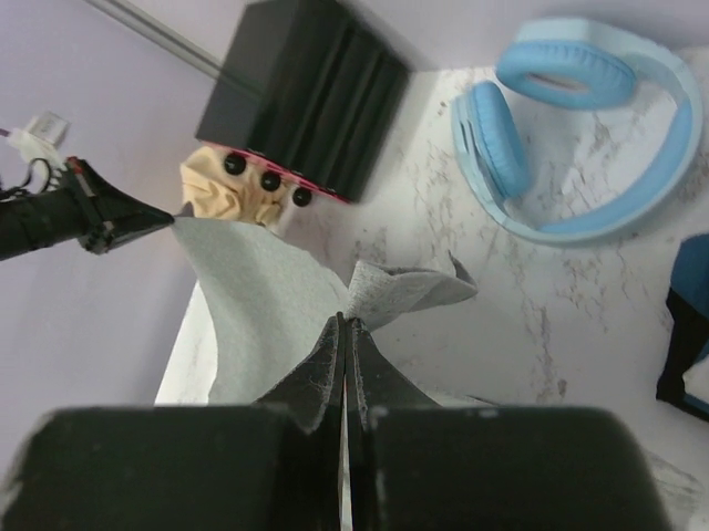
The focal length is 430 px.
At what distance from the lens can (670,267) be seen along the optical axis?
348mm

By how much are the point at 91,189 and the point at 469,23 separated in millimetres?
449

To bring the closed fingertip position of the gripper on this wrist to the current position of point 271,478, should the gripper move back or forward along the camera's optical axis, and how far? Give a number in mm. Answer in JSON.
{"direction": "back", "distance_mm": 117}

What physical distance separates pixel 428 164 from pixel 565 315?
24.9 cm

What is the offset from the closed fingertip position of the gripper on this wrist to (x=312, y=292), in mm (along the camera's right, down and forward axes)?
(-40, 7, 318)

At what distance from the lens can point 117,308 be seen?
32.99 inches

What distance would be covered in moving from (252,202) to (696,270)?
1.866 ft

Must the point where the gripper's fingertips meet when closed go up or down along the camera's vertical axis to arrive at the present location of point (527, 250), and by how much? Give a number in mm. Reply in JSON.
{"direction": "up", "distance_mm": 37}

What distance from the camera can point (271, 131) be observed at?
0.48 m

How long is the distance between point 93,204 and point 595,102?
52.2 cm

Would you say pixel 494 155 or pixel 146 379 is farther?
pixel 146 379

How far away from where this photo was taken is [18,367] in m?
0.75

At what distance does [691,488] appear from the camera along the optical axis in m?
0.31

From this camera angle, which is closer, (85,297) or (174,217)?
(174,217)

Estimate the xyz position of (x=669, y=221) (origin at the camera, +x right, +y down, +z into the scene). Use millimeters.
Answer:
(263, -37, 355)

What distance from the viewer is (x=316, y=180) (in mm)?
536

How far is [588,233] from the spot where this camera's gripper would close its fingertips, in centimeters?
28.5

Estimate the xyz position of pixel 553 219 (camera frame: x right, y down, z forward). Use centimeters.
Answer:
(19.6, -4.6, 42.0)

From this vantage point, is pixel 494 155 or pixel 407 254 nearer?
pixel 494 155

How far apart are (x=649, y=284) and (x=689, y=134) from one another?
0.12 meters

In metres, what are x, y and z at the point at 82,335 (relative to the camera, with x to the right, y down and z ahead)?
(-0.509, 0.130, 0.809)

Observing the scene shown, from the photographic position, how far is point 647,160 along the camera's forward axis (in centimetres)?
37.7

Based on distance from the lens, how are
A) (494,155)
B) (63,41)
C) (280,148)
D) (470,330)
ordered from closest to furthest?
1. (494,155)
2. (470,330)
3. (280,148)
4. (63,41)

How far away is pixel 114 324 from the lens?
0.84m

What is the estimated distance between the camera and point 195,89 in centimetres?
82.9

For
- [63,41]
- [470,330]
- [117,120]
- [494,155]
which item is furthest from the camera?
[117,120]

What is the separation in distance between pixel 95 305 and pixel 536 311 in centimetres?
77.1
